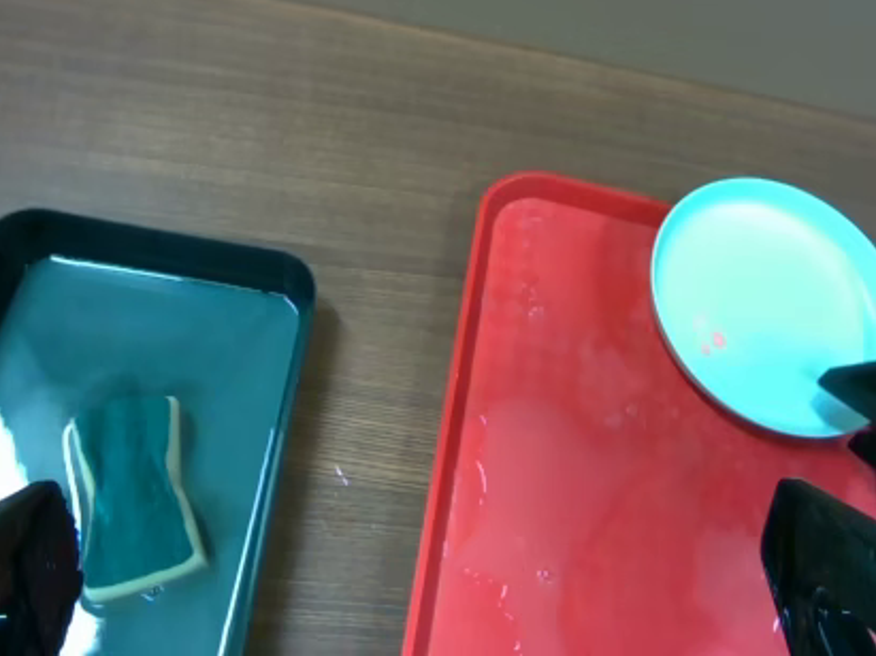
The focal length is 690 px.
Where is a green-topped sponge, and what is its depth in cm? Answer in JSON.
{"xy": [143, 542], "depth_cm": 32.4}
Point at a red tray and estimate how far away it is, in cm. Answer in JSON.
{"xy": [602, 486], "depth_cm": 40.2}
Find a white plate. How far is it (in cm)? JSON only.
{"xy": [776, 297], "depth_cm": 48.6}
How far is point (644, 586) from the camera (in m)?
0.378
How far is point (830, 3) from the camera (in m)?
0.518
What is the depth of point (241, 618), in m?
0.331
